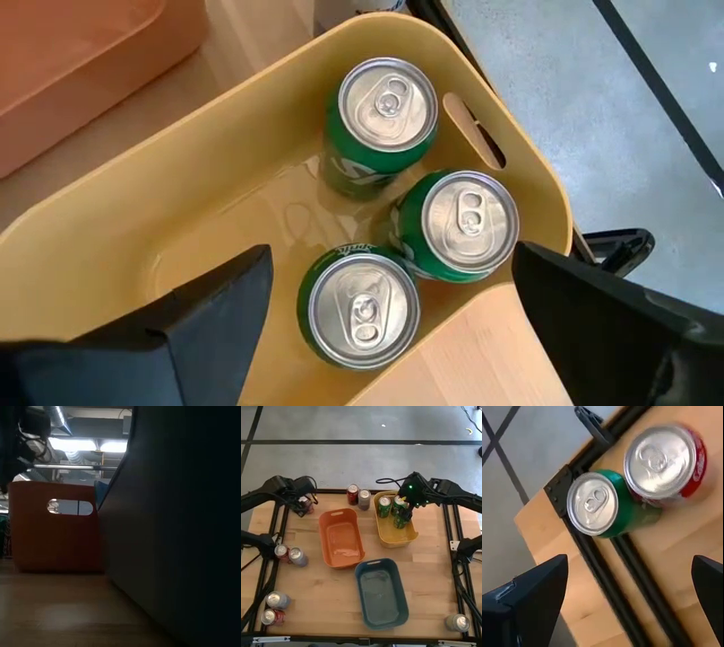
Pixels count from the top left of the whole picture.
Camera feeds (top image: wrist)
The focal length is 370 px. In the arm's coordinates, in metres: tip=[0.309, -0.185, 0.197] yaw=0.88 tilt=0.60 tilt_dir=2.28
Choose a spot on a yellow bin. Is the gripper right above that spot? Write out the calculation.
Yellow bin: at (102, 243)
Spot straight below the gripper: (367, 275)
Error right in the picture ~ -0.156 m
Error up in the picture ~ 0.020 m
Picture right, in the arm's axes = (cos(yaw), sin(yaw)) = (cos(0.88), sin(0.88)) = (0.637, 0.771)
Picture up, in the arm's axes = (-sin(yaw), cos(yaw)) = (-0.771, 0.637)
Move = error right * picture right + error up * picture up = -0.156 * (0.637, 0.771) + 0.020 * (-0.771, 0.637) = (-0.115, -0.108) m
New position = tip + move = (0.309, -0.185) + (-0.115, -0.108) = (0.194, -0.293) m
Distance to move = sqrt((-0.115)**2 + (-0.108)**2) = 0.158 m
Lined up (within 0.02 m)? 0.158 >= 0.02, so no
